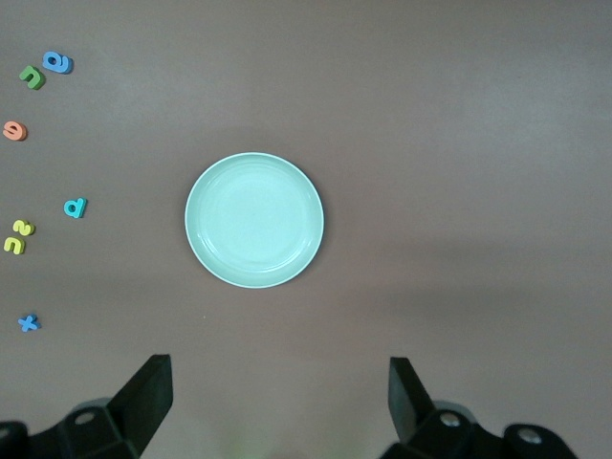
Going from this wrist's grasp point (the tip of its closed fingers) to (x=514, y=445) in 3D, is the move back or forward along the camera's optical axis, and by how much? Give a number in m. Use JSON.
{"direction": "back", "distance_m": 0.070}

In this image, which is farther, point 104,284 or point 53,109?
point 104,284

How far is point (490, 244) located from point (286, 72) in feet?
1.306

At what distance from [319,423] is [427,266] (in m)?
0.326

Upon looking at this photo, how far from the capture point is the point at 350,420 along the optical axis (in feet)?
2.068

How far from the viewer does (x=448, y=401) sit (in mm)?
622

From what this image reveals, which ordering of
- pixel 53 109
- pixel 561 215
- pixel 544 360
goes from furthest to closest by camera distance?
pixel 544 360 → pixel 561 215 → pixel 53 109

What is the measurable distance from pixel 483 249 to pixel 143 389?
1.814 ft

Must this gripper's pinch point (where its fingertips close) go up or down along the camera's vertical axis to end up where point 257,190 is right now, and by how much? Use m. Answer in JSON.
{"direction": "up", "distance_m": 0.119}

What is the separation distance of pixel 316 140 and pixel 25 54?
1.379ft

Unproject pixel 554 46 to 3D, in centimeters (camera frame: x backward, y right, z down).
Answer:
(-51.1, 34.2, -25.7)

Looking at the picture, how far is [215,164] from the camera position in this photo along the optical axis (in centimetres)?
51.6

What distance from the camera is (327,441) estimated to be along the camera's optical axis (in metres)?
0.639

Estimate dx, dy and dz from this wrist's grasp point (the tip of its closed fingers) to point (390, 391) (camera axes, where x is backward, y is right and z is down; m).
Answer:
(0.020, 0.043, 0.003)

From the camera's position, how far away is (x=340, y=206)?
0.555m

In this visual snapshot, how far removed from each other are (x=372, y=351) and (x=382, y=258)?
0.517ft

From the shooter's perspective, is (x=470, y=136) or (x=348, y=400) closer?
(x=470, y=136)

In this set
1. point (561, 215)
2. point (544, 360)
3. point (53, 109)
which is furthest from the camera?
point (544, 360)

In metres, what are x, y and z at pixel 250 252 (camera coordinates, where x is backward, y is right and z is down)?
(-0.563, -0.089, 0.033)

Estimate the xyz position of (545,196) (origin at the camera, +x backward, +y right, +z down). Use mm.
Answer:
(-554, 358, -52)

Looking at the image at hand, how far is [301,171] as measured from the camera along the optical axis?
52.0 centimetres

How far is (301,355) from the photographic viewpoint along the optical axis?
0.605m

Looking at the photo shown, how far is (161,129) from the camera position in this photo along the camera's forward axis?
53.0 cm

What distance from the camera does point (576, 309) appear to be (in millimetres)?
590

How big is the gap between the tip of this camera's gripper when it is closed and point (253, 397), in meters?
0.513

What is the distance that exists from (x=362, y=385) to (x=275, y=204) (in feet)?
1.104

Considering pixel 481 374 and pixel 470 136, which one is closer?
pixel 470 136
